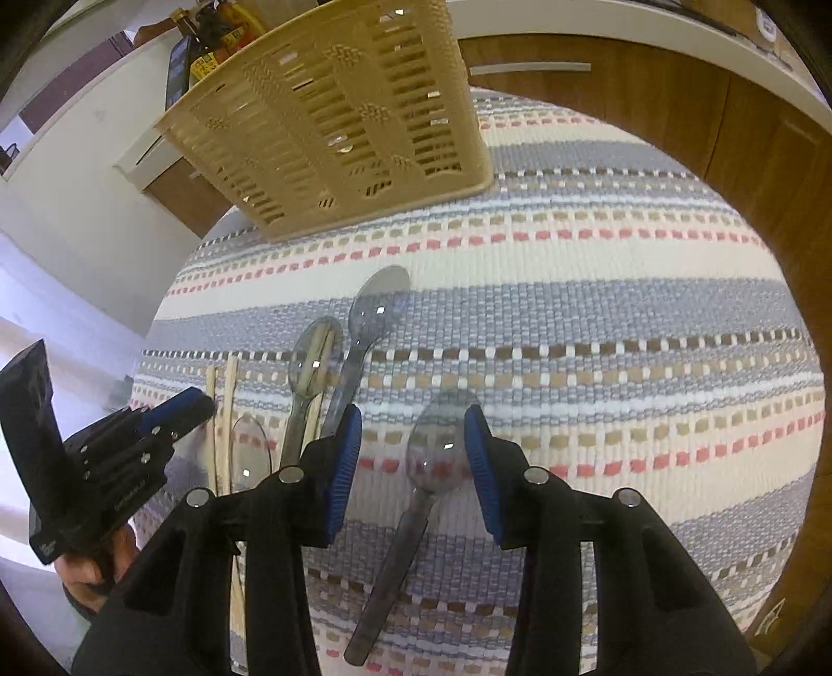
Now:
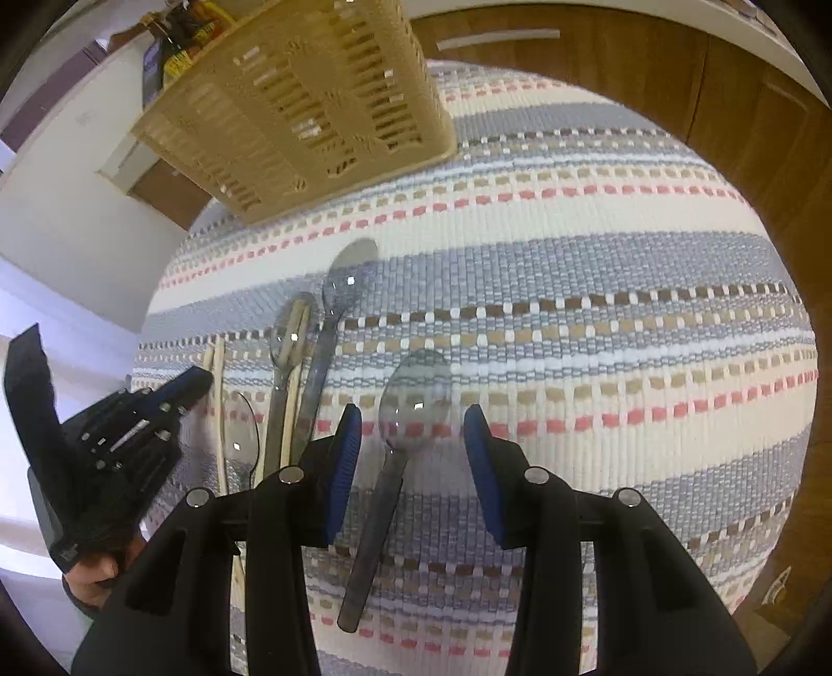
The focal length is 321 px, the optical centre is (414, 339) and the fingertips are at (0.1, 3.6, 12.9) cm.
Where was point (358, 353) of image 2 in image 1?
[385, 387]
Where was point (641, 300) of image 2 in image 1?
[671, 347]
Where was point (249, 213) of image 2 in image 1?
[271, 227]
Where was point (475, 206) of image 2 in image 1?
[511, 242]
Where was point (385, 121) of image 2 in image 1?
[425, 145]
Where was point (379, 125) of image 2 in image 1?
[418, 148]
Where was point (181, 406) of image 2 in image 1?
[174, 431]
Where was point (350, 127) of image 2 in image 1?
[388, 147]
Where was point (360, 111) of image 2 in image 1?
[400, 132]
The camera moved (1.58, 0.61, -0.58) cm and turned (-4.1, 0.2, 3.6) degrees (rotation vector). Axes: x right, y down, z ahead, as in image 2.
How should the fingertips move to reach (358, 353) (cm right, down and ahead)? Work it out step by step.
Same point in image 1: (385, 387)
Lens distortion: small
With the camera's turn undone = (385, 387) rotated by (4.1, -0.2, -3.6) degrees = (386, 365)
Disparity in x = 386 − 358 = 28 px
Pixels from centre = 386 − 414 = -28 px
Depth = (focal length × move right − pixels from centre × move ahead) ÷ disparity = (321 × 1.58 − (-28) × (-0.58)) ÷ 28 = (507.18 − 16.24) ÷ 28 = 490.94 ÷ 28 = 17.5 cm
Right of the camera = (x − centre x) × depth ÷ focal length = (358 − 414) × 17.5 ÷ 321 = -3.1 cm
Down from the camera = (y − centre y) × depth ÷ focal length = (353 − 339) × 17.5 ÷ 321 = 0.8 cm
From the fingertips = (right, down, depth) − fingertips = (-3.1, 0.8, 17.5) − (0.1, 3.6, 12.9) = (-3.2, -2.8, 4.6) cm
Would the fingertips close on that exact spot? no
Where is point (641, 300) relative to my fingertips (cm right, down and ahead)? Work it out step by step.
Same point in image 1: (671, 347)
Lens distortion: too large to triangulate
Depth by eye ≈ 12.7 cm
Right of the camera ≈ 11.1 cm
Down from the camera ≈ -1.9 cm
From the fingertips = (right, down, depth) − fingertips = (11.1, -1.9, 12.7) − (0.1, 3.6, 12.9) = (11.0, -5.5, -0.2) cm
Would the fingertips close on that exact spot? no
